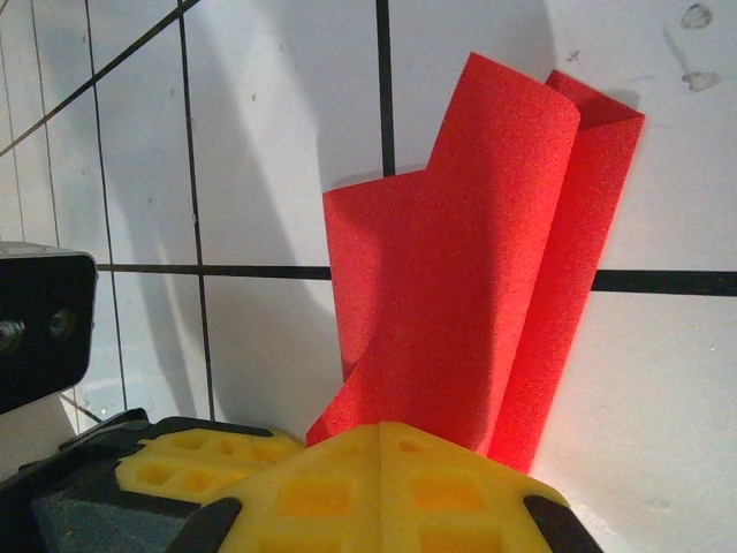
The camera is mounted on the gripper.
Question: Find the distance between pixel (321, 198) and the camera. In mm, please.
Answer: roughly 130 millimeters

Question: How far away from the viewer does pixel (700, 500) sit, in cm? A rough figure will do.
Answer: roughly 8 centimeters

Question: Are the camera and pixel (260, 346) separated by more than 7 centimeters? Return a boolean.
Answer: true

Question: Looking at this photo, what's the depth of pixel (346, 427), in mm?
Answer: roughly 119 millimeters

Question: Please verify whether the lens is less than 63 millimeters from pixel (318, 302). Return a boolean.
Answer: false

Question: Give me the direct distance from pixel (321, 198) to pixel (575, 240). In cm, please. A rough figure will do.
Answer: roughly 7 centimeters

